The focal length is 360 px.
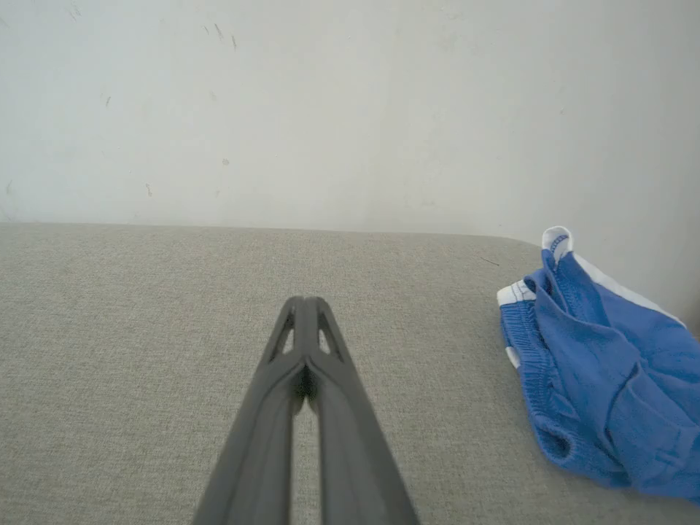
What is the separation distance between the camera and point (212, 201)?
1.774 feet

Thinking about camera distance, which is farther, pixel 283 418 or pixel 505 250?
pixel 505 250

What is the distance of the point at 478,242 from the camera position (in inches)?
18.47

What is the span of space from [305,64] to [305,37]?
30 mm

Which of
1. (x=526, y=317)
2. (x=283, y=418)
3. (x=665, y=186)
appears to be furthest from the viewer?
(x=665, y=186)

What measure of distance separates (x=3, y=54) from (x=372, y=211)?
21.49 inches

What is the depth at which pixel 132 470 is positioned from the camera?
0.559 feet

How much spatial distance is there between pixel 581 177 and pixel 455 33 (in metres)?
0.291

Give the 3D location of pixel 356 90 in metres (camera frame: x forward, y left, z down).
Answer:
(0.473, -0.007, -0.226)

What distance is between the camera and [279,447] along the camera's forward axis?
0.061 meters

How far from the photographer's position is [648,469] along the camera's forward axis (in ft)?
0.576

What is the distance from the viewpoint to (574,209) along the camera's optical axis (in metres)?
0.601

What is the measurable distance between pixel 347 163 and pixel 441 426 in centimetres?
39.4

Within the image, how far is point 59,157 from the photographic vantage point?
47.9cm

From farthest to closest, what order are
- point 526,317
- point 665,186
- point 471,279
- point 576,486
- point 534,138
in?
point 665,186 > point 534,138 > point 471,279 > point 526,317 > point 576,486

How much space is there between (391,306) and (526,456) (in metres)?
0.138

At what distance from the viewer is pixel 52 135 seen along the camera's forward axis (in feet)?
1.515

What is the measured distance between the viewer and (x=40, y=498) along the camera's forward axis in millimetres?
152

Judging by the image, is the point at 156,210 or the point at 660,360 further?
the point at 156,210

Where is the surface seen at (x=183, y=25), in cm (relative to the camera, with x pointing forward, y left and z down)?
(41.0, 20.2, -28.8)

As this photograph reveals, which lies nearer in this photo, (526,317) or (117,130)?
(526,317)

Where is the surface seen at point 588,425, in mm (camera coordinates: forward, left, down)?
(205, -127, 87)

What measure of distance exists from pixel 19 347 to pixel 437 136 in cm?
51.3
